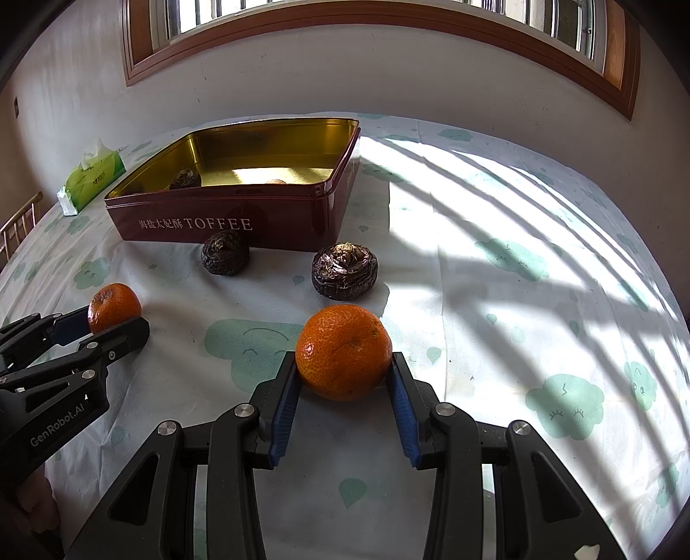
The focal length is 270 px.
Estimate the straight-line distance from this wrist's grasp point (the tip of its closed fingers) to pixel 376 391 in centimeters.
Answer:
2.1

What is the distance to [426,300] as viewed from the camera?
153mm

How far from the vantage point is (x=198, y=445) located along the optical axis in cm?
6.2

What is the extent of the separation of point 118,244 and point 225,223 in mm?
148

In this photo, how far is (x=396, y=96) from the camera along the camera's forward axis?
0.475 metres

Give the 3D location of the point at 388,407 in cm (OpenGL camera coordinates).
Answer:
(2.1, -5.3, -11.4)

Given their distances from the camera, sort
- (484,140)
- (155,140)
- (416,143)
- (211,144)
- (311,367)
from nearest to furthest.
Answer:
(311,367), (211,144), (416,143), (484,140), (155,140)

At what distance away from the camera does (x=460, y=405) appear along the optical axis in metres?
0.112

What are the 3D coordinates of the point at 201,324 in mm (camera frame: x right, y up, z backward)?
(-84, -19, -142)

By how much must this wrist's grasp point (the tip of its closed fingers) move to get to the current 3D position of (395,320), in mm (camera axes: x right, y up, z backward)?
(28, 21, -15)

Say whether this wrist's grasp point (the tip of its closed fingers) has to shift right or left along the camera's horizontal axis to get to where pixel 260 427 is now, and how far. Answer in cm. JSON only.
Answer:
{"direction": "left", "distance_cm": 2.6}

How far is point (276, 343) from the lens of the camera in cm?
13.6

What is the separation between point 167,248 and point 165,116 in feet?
2.577

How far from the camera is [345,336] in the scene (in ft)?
0.330

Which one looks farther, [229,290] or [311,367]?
[229,290]

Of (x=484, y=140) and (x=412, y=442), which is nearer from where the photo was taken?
(x=412, y=442)

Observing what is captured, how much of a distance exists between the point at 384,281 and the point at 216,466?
0.136 meters

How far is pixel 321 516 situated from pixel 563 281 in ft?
0.764

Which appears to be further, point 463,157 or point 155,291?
point 463,157

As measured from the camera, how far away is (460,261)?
175 millimetres

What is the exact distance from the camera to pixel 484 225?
8.05 inches

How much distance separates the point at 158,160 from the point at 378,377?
1.088 ft

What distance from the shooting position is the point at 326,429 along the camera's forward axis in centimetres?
10.7

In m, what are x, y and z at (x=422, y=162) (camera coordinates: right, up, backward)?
(0.097, 0.158, -0.286)

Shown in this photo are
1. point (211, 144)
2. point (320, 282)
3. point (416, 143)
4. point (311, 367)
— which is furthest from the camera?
point (416, 143)

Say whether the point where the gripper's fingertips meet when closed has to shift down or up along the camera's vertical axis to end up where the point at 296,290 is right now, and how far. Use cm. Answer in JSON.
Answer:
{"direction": "up", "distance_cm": 3.7}
